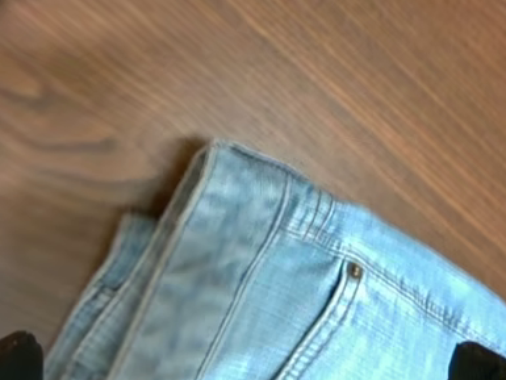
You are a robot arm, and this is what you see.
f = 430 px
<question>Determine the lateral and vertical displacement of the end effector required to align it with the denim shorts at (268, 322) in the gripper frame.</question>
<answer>1.0 centimetres right / 7.0 centimetres down</answer>
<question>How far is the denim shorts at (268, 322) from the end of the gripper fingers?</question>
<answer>about 11.5 centimetres</answer>
